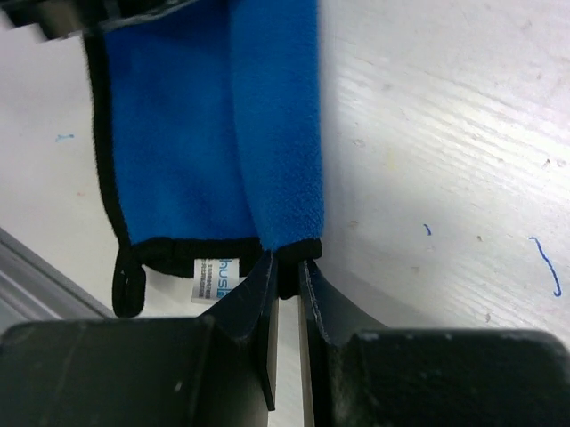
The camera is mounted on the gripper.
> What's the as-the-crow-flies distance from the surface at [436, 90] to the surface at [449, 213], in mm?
49 mm
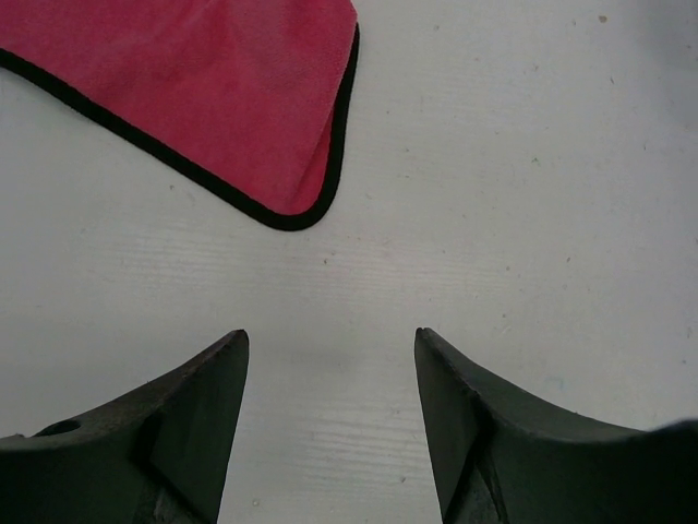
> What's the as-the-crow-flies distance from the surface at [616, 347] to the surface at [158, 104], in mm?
332 mm
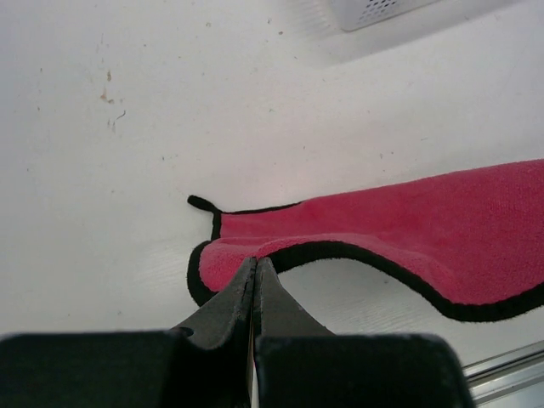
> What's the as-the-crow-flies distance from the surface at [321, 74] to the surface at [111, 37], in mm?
315 mm
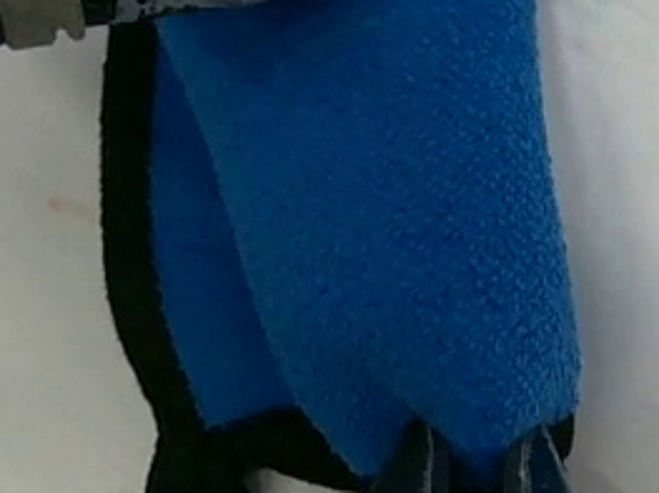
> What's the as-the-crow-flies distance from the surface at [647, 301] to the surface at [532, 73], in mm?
41 mm
